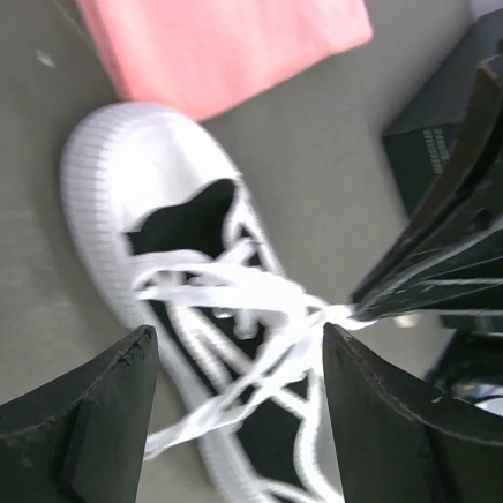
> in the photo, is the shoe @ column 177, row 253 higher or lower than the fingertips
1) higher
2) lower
1) higher
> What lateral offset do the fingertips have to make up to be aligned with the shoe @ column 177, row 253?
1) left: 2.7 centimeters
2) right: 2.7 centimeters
1) left: 2.7 centimeters
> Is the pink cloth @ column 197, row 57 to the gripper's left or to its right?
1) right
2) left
2) left
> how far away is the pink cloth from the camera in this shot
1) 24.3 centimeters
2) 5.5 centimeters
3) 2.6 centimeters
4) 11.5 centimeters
1) 24.3 centimeters
